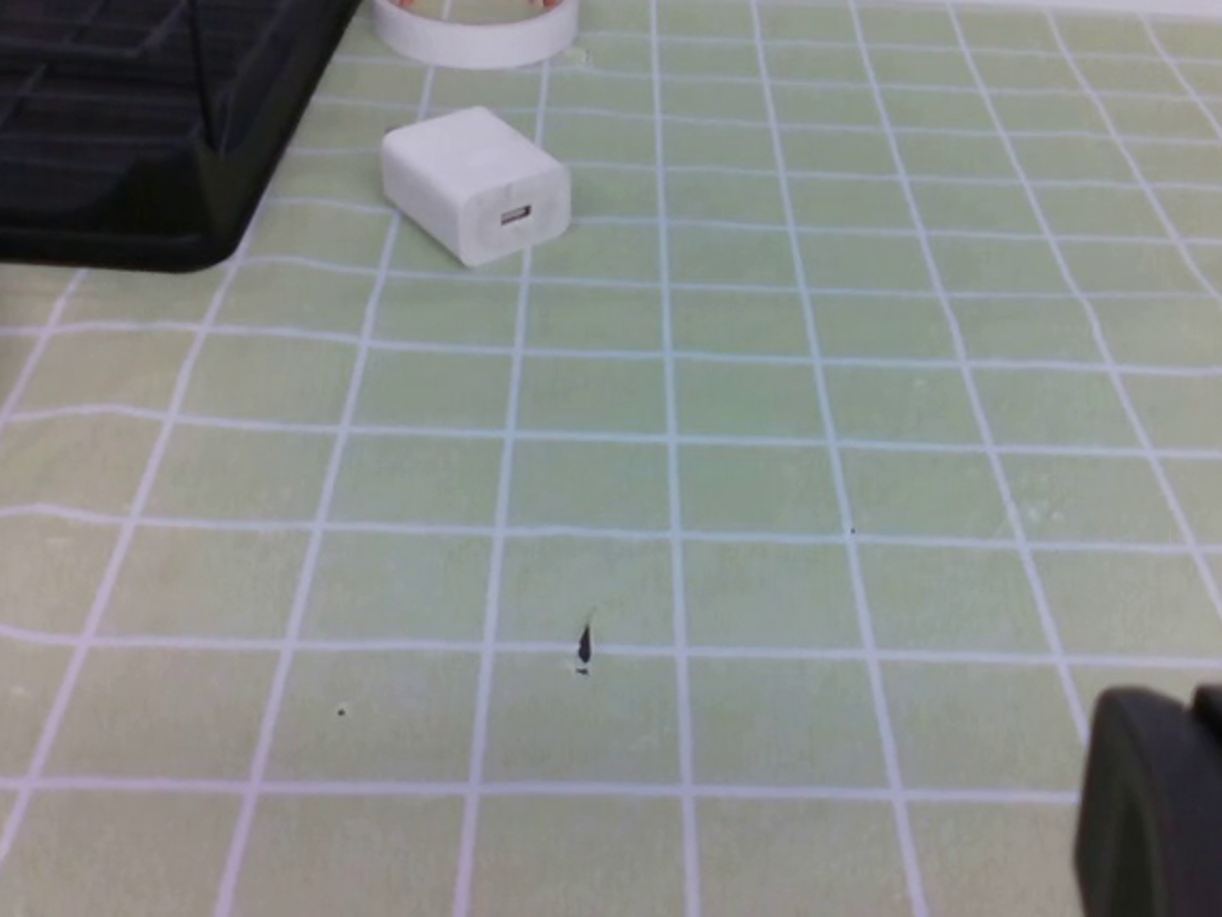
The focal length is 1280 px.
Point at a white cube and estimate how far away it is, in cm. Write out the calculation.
Position in the image: (463, 172)
Edge pixels: (408, 125), (544, 240)
Apparent size = √((544 - 408)² + (240 - 125)²) = 178 px
True size ≈ 6.4 cm
Depth = focal length · true size / apparent size = 1280 · 6.4 / 178 = 46.0 cm
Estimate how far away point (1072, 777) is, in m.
0.31
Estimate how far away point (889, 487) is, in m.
0.38
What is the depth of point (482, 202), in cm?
44.0
